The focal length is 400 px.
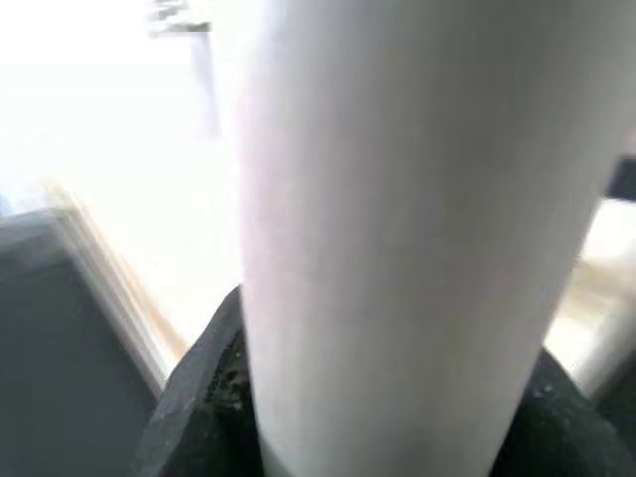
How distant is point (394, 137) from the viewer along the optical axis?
40 mm

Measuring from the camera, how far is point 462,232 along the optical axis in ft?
0.147

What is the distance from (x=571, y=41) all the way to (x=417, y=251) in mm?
25

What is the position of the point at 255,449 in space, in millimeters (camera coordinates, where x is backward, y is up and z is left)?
(-62, -33, 10)

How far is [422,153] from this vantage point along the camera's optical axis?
41mm

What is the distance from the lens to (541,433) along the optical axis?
2.36 inches

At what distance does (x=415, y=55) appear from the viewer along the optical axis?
3.7 centimetres

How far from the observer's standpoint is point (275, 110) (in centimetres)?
4.2

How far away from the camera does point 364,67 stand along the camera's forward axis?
0.124 feet

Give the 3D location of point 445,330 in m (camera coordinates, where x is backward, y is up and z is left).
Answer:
(-0.051, -0.012, -0.016)

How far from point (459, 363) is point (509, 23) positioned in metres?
0.040

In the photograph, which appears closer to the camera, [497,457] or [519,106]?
[519,106]

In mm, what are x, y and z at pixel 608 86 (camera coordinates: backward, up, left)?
(-41, 15, -29)

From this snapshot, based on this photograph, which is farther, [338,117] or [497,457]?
[497,457]

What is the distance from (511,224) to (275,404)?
3.8 centimetres

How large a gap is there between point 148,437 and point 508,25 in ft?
0.217

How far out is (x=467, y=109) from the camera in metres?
0.039

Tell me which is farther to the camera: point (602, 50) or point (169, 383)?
point (169, 383)

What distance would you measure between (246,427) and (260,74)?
49mm

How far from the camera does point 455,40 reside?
0.120ft
